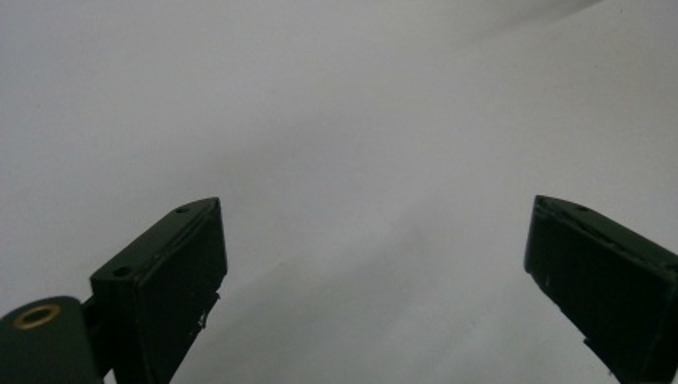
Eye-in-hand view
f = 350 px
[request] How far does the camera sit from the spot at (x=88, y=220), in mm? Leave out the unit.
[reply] 136
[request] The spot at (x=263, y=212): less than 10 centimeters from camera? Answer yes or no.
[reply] No
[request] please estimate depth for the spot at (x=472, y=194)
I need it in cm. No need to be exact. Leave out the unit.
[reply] 16
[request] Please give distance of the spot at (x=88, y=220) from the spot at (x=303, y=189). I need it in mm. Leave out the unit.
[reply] 86
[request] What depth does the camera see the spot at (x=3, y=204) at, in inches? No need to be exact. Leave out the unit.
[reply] 5
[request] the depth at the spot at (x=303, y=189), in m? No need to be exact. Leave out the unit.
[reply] 0.15
